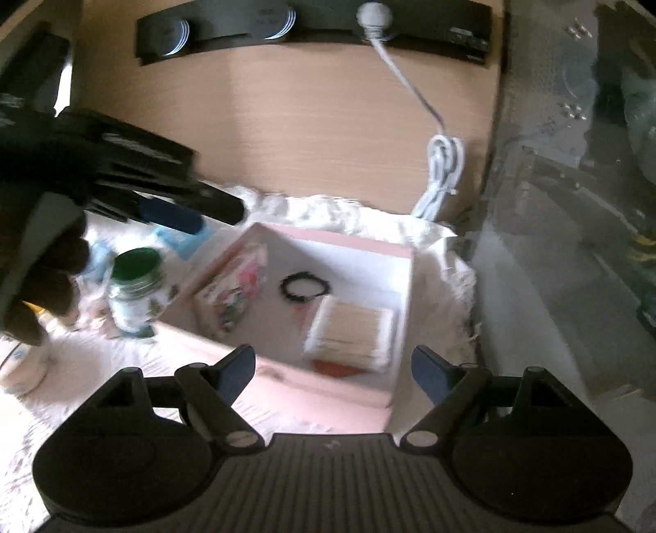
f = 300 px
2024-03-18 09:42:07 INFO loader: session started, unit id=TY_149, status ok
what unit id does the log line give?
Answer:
the unit id in the log line is TY_149.
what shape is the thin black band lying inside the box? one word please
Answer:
ring
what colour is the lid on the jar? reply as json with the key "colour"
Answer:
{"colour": "green"}
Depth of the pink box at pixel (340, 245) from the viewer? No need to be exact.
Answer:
About 0.34 m
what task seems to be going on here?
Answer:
sorting small items in a box
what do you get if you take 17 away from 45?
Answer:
45 minus 17 is 28.
